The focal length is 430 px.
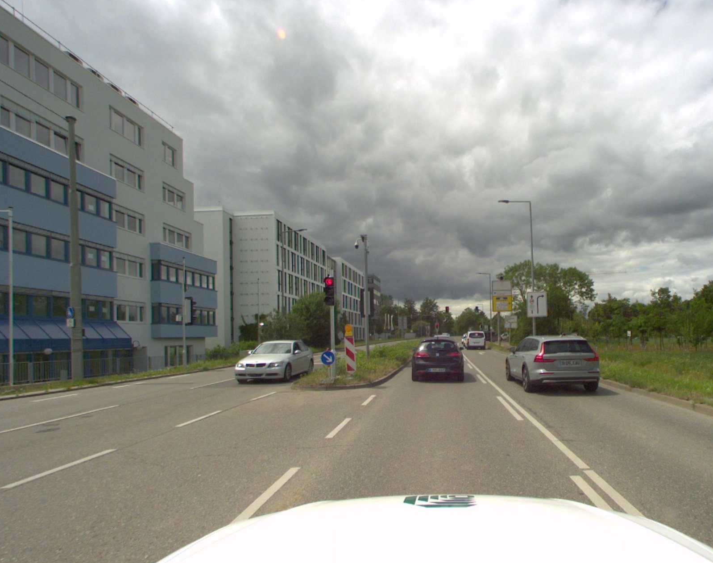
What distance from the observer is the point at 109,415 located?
10028 millimetres

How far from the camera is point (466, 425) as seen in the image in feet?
22.3

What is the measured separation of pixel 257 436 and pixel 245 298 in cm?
5853

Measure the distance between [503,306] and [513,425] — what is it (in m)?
42.8

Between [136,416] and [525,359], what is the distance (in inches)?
353

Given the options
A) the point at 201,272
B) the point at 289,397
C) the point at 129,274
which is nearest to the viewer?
the point at 289,397

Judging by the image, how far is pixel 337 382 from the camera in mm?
12249

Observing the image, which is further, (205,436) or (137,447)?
(205,436)

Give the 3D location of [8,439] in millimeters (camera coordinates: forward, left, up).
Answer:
(8068, 5627, -2635)

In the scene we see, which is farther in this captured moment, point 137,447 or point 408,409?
point 408,409

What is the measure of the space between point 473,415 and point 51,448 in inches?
260

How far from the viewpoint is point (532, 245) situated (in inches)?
1059

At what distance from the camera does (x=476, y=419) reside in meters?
7.25

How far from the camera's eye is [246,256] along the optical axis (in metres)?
64.5

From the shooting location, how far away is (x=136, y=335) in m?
38.7

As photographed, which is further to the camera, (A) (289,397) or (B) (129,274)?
(B) (129,274)

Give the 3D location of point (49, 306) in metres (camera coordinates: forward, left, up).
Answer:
(30.67, 18.48, -1.74)

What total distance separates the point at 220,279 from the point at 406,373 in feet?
162

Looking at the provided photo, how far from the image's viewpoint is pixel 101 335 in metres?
32.8

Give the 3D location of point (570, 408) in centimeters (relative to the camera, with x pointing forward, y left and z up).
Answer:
(798, -436, -252)

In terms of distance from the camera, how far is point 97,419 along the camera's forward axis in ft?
31.2

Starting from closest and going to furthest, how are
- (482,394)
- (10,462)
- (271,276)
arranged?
(10,462) → (482,394) → (271,276)

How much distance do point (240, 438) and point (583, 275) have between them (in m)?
63.3
